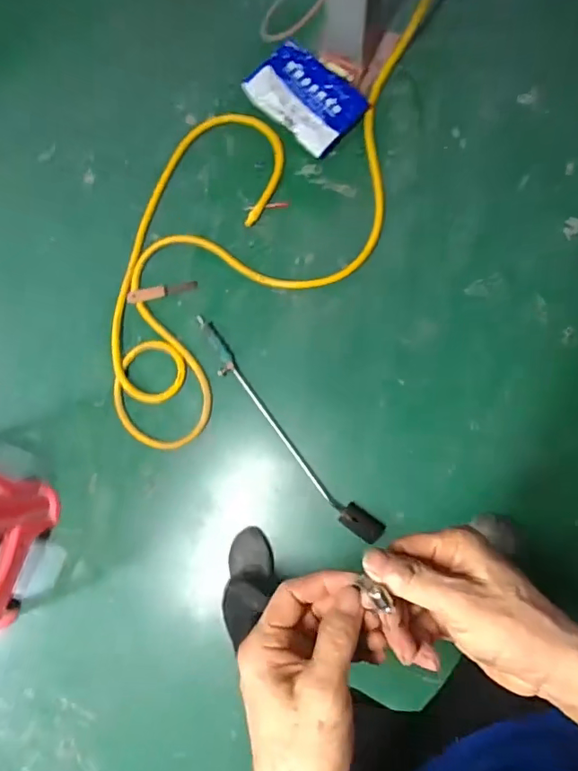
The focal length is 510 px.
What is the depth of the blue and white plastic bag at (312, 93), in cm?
133.4
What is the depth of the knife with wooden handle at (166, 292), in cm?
132.0
